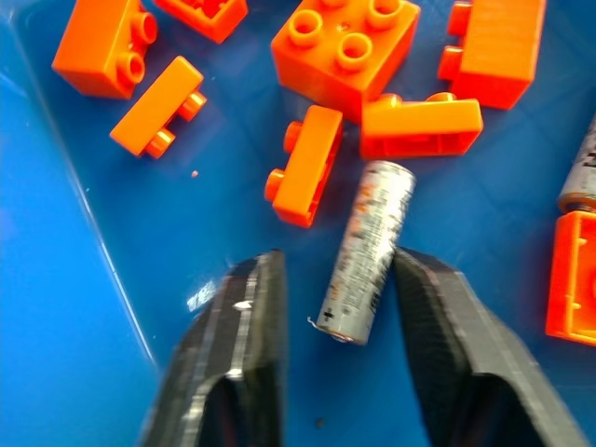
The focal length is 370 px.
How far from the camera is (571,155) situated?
10.8cm

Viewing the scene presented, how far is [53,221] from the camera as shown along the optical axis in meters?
0.11

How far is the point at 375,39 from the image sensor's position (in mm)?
102

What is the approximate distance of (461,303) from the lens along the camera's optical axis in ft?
0.22

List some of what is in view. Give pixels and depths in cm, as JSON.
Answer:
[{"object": "bricks", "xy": [355, 52], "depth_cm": 10.2}, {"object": "battery", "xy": [366, 250], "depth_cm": 9.6}]

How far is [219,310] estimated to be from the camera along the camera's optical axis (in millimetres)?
69

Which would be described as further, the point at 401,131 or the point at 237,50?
the point at 237,50

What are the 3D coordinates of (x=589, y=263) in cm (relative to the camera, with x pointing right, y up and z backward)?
(7.7, -1.0, -9.4)

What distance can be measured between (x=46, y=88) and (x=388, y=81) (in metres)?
0.12

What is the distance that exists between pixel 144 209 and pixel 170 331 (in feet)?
0.13

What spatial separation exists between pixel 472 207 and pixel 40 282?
128 mm

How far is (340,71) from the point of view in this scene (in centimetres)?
10.1

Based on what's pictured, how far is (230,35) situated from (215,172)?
52 mm

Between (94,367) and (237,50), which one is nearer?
(94,367)

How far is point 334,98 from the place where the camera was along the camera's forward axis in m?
0.11

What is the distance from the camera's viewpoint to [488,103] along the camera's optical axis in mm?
112

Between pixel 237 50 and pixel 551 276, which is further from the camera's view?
pixel 237 50

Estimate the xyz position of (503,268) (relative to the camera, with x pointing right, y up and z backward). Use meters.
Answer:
(0.060, -0.013, -0.103)
